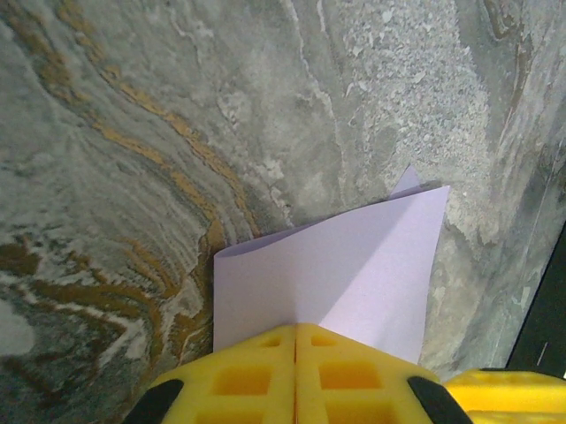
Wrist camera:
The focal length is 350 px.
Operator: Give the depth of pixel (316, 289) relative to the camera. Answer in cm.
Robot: 9.4 cm
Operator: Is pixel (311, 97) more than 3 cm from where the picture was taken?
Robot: yes
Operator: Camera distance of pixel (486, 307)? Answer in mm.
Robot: 223 mm
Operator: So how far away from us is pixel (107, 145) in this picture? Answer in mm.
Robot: 51 mm
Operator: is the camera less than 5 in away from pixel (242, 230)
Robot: yes
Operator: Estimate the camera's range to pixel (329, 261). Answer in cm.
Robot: 9.5 cm
